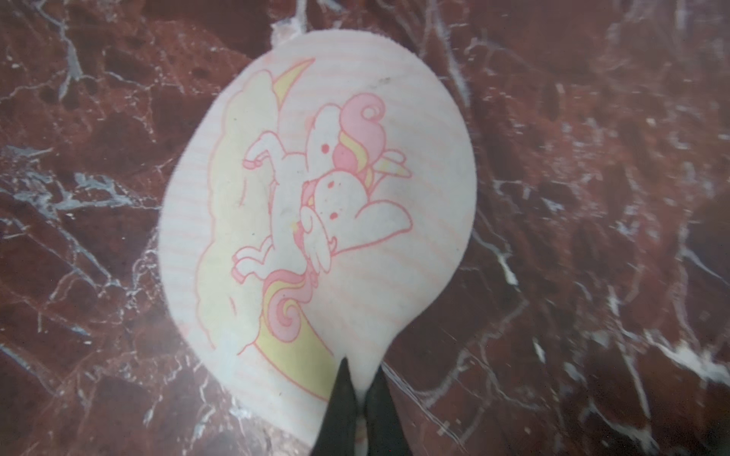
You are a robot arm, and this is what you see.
Point (450, 236) or point (78, 250): which one is farther away from the camera?
(1) point (78, 250) (2) point (450, 236)
(1) point (78, 250)

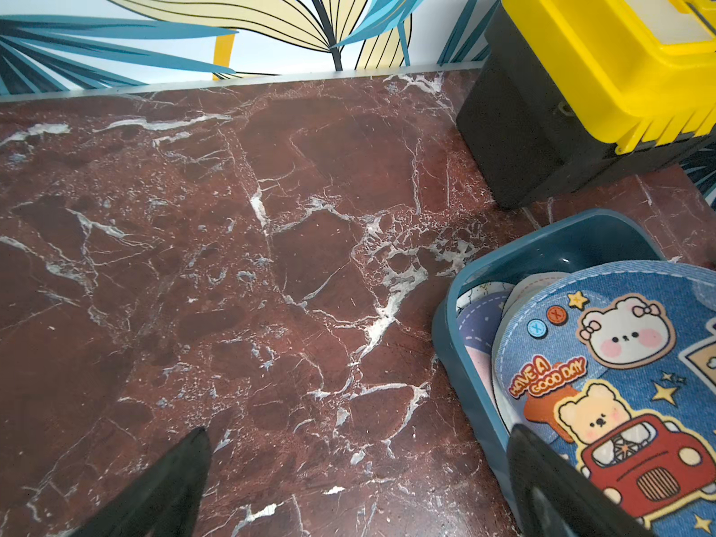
Point (705, 364) or point (460, 69): which one is farther away from the camera?
(1) point (705, 364) (2) point (460, 69)
(2) point (460, 69)

